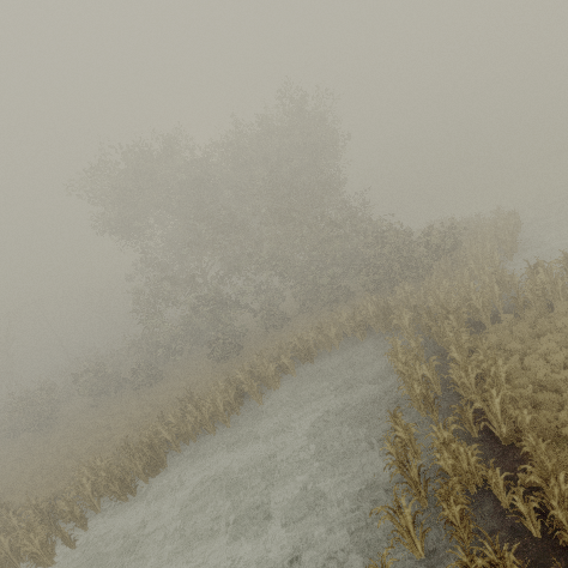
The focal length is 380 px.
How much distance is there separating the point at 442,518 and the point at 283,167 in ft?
81.7

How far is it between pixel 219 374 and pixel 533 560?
2066 cm

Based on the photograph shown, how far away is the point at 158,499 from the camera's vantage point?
14.8m

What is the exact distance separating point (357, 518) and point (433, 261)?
54.1 feet

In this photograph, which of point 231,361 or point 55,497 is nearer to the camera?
point 55,497

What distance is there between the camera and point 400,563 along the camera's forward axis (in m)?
7.55

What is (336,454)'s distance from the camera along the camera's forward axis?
12.2 metres

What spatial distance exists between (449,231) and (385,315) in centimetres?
982

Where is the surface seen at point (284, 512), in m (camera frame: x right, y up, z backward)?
(0.04, -6.70, -10.82)

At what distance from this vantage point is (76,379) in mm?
32134

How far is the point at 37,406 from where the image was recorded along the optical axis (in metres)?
32.3

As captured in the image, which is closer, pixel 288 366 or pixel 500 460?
pixel 500 460

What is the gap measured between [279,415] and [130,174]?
23.8 metres

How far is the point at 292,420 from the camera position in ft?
52.1

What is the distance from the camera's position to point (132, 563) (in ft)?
39.0

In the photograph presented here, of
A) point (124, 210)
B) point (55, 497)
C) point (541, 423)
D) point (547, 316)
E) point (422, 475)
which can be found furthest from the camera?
point (124, 210)

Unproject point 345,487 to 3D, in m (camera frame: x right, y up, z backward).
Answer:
(1.80, -5.89, -10.58)

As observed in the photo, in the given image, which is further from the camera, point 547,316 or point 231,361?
point 231,361

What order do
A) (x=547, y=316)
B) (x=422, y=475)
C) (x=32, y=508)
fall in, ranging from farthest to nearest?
(x=32, y=508) > (x=547, y=316) > (x=422, y=475)

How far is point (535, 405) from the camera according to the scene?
9.94 meters

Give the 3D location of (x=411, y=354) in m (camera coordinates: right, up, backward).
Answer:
(5.05, -2.77, -14.54)

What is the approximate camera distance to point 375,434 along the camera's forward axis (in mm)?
12246
